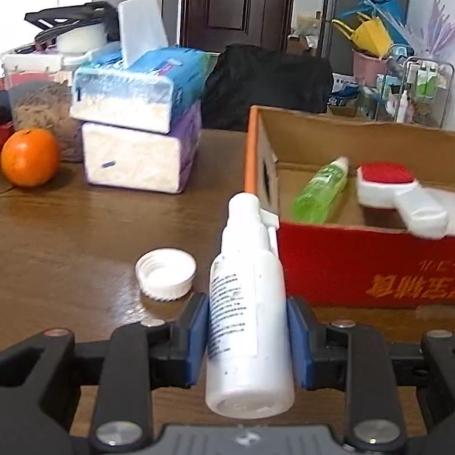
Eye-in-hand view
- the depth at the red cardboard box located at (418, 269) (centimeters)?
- around 28.5 cm
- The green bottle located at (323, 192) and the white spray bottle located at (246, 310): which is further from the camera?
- the green bottle
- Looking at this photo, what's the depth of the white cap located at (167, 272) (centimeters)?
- around 30.5 cm
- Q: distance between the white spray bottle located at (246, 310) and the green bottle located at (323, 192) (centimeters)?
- around 27.4 cm
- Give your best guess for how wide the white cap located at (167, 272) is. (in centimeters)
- around 4.2 cm
